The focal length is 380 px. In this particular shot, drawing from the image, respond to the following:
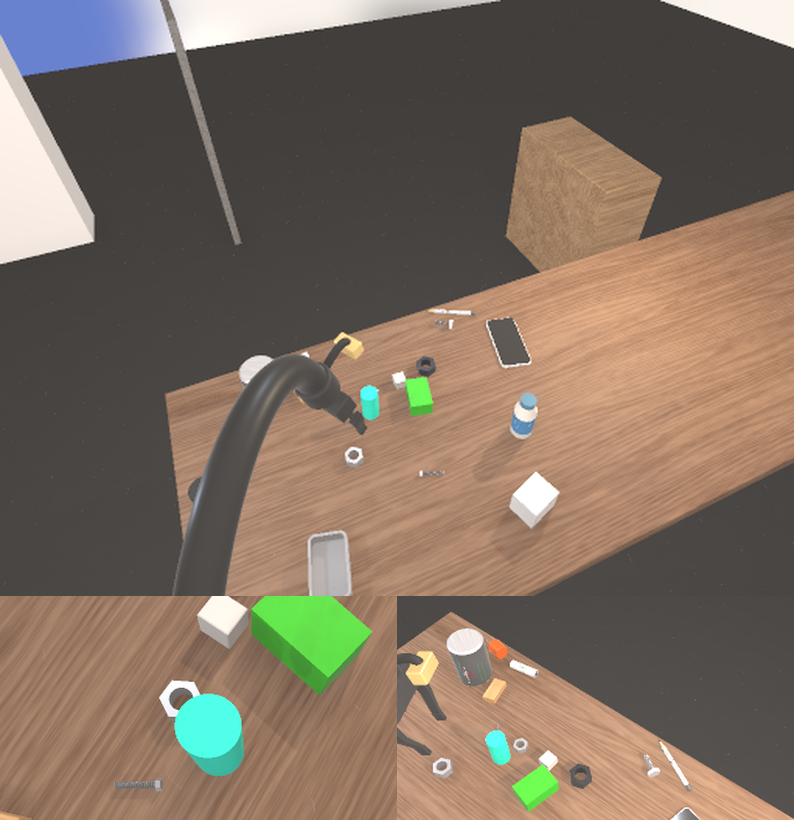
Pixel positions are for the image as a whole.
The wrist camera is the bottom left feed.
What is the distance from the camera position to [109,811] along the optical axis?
0.270 metres

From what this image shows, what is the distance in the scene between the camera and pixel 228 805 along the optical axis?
0.852ft

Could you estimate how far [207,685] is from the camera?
28.9 centimetres

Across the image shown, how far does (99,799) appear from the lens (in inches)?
10.76

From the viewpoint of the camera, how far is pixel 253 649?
29.3 centimetres
